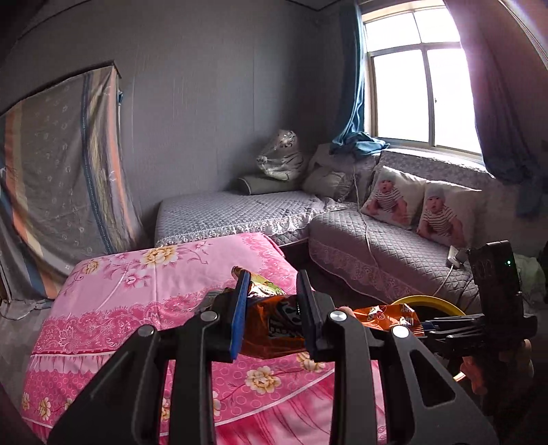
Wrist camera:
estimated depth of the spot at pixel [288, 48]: 1.83 metres
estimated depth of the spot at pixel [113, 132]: 1.02 metres
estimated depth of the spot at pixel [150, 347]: 0.05 metres
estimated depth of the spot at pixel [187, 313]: 0.39 metres
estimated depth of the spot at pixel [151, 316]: 0.36 metres
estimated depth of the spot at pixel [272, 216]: 1.32 metres
